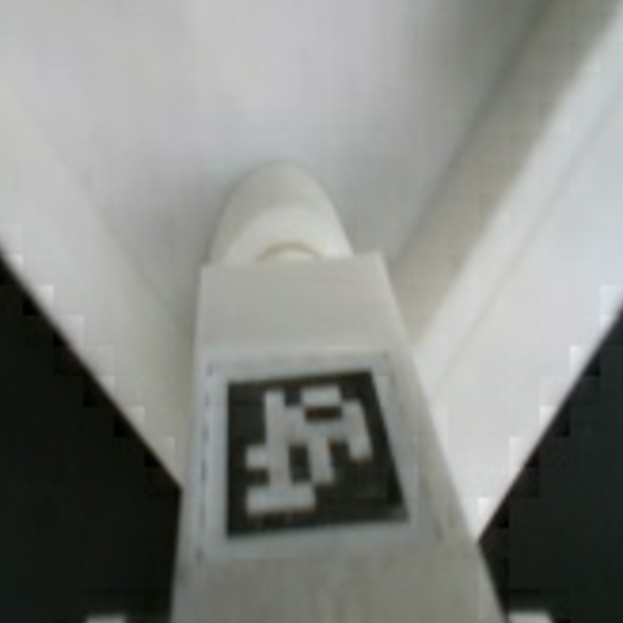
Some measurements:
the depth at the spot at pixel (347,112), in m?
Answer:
roughly 0.138 m
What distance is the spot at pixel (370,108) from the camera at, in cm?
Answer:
roughly 13.9 cm
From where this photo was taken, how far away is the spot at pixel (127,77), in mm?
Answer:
roughly 130 mm
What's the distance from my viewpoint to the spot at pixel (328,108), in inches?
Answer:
roughly 5.4 in
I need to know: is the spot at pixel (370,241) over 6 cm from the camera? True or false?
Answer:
true
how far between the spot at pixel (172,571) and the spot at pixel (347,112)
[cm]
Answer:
roughly 7.8 cm
